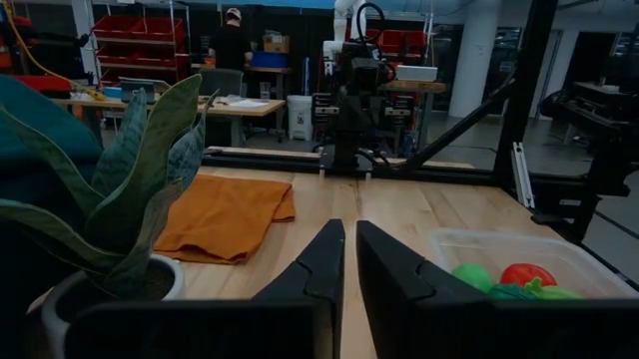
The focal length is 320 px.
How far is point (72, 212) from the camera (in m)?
0.207
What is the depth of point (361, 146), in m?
0.763
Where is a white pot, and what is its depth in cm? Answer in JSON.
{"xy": [56, 325], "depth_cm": 21.2}
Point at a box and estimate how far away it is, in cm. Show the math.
Position in the image: (276, 41)
Opposite edges: (264, 44), (289, 44)
Apparent size = 289 - 264 = 25 px
True size ≈ 33.2 cm
Depth = focal length * true size / apparent size = 320 * 33.2 / 25 = 425.0 cm
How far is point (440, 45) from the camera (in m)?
4.947
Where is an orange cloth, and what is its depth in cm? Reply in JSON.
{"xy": [223, 213], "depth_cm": 52.2}
